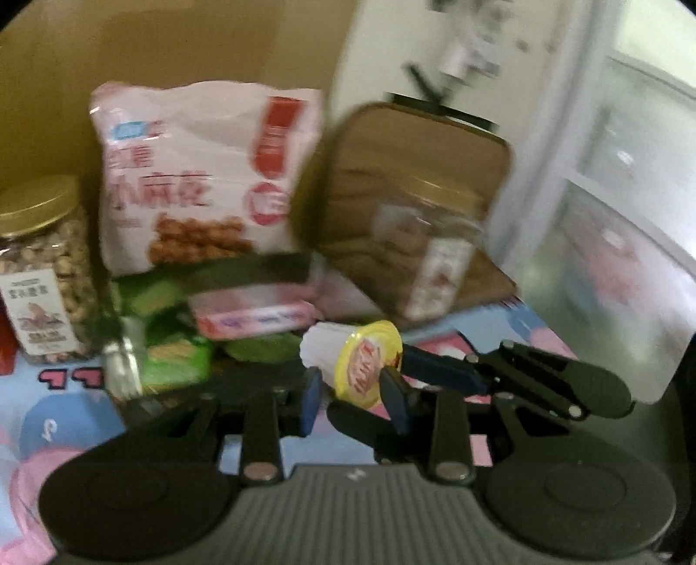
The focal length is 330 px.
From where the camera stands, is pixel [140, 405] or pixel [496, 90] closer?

Pixel [140, 405]

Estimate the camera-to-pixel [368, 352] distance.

0.154 m

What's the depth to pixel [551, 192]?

0.495 m

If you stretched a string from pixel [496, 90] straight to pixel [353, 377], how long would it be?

0.506 m

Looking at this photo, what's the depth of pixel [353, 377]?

0.148 m

